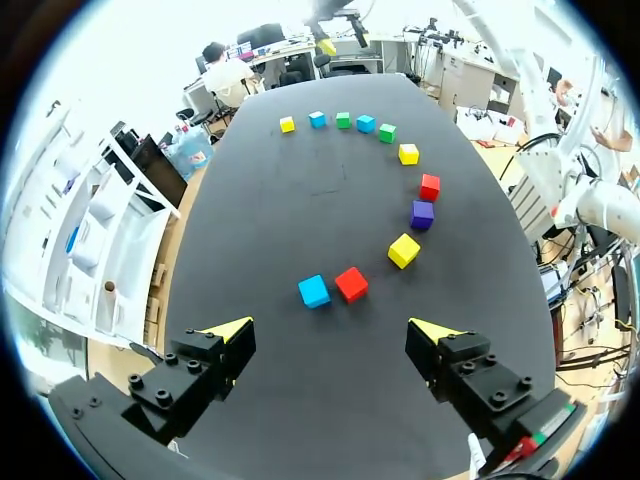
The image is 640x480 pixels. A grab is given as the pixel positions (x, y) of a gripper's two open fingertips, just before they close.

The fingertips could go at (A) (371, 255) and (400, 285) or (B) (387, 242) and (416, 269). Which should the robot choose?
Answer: B

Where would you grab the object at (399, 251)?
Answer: [[382, 244], [422, 266]]

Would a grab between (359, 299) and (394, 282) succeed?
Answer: No

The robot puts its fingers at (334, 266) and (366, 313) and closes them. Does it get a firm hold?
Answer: Yes

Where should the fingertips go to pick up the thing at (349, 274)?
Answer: [[337, 272], [365, 305]]

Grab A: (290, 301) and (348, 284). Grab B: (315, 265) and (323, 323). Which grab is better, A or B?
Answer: B

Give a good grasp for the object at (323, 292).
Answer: [[311, 322], [318, 268]]

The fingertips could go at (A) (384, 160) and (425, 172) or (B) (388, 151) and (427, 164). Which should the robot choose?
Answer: B

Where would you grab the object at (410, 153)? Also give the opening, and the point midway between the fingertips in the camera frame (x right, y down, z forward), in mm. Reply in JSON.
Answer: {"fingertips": [[395, 158], [419, 157]], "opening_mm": 52, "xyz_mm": [154, -171, 371]}

